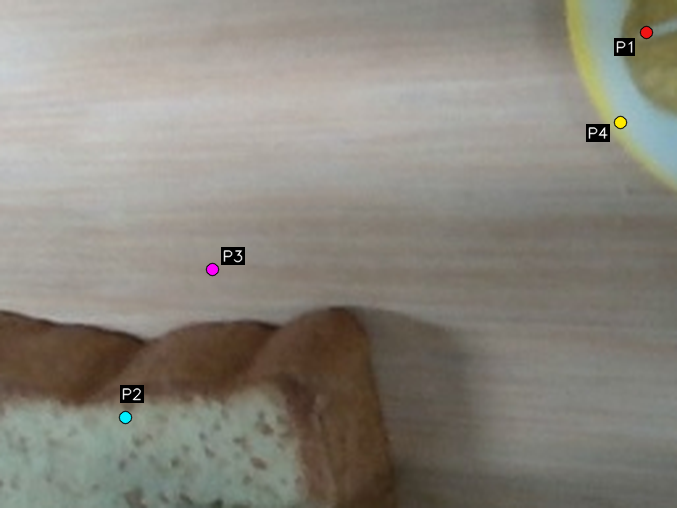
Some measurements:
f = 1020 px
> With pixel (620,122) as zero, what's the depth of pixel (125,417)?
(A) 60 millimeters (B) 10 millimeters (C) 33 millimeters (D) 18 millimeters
(C)
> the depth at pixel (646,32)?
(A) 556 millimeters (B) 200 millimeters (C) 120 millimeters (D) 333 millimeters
(C)
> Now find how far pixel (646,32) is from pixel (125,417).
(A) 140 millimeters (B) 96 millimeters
(B)
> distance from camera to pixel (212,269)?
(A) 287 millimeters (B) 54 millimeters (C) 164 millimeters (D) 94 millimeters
(C)
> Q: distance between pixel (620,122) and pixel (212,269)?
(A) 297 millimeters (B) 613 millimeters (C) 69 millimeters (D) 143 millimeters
(C)
